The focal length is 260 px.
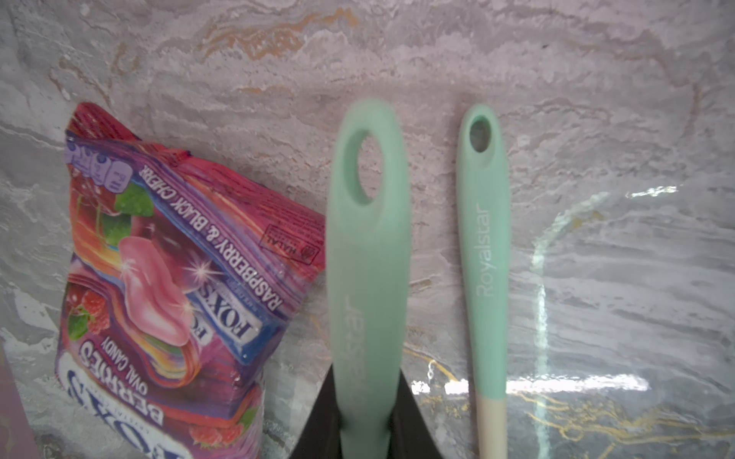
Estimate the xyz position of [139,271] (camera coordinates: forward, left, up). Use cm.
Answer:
(10.5, 9.2, -1.7)

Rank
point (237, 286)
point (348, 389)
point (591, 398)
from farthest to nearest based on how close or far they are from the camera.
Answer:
point (591, 398) → point (237, 286) → point (348, 389)

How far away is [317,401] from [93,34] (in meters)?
0.193

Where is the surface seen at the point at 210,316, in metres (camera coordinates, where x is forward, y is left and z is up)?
(0.093, 0.056, -0.031)

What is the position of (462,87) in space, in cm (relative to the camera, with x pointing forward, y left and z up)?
(10.6, -4.0, 5.3)

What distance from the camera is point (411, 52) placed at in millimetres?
107

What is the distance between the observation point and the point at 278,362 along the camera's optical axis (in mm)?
139

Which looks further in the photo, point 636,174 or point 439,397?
point 439,397

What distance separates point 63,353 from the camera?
12.6 centimetres

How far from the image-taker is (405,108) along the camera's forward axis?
0.363ft

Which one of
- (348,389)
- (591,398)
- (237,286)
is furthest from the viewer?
(591,398)

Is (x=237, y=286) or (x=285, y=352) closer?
(x=237, y=286)

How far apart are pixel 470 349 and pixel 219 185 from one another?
0.129 m

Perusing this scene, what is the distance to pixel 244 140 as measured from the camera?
0.124 meters

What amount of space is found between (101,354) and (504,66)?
8.19 inches

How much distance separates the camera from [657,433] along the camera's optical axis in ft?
0.370

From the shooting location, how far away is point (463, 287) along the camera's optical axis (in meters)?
0.117

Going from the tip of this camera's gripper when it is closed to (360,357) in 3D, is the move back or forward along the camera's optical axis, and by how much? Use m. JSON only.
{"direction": "back", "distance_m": 0.031}

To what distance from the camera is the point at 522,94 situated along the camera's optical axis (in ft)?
0.337

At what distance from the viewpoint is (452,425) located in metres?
0.128

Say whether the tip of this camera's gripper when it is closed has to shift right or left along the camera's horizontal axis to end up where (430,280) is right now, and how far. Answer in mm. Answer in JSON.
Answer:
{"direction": "right", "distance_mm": 30}

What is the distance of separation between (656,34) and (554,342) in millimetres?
117

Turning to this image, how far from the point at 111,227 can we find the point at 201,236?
50 mm

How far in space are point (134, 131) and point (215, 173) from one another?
68 millimetres

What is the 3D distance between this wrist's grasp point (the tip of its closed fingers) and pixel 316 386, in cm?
5.8

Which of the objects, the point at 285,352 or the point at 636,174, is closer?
the point at 636,174

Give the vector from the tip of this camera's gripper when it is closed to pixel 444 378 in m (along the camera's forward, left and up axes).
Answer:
(0.030, -0.039, -0.019)
